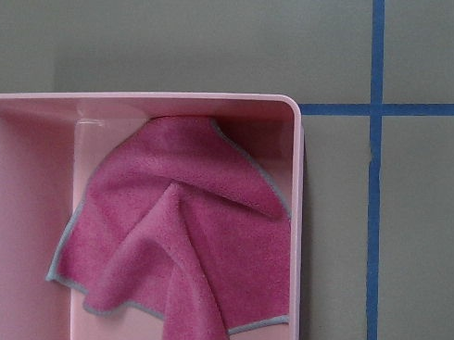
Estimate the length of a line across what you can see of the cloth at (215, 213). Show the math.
True size ≈ 17.9 cm
Edges: (141, 309), (256, 162)
Size in the image = √((256 − 141)² + (309 − 162)²) = 187 px
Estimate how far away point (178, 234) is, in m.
0.37
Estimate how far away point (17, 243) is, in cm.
35.5
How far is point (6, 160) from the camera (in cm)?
34.4
